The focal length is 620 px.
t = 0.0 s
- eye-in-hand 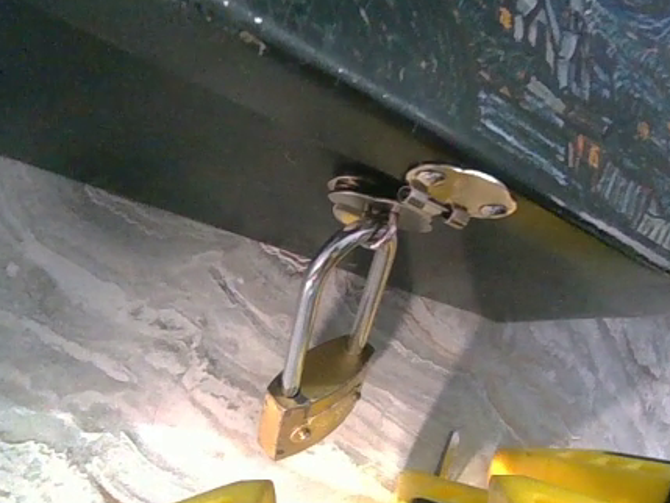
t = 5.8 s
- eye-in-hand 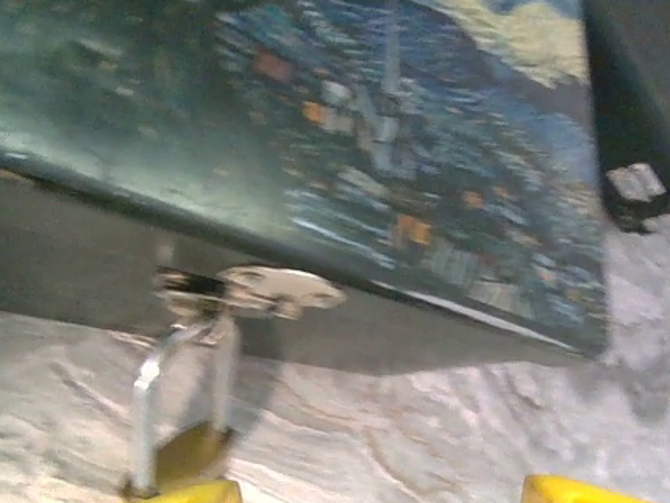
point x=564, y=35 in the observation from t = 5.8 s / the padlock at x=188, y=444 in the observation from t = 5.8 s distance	16.8 centimeters.
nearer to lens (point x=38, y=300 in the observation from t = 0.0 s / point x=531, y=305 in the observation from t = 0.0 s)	Point x=38, y=300 in the observation from t = 0.0 s.
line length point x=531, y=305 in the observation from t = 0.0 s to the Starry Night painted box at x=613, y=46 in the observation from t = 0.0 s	8.6 centimeters.
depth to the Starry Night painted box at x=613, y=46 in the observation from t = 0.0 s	12.4 centimeters.
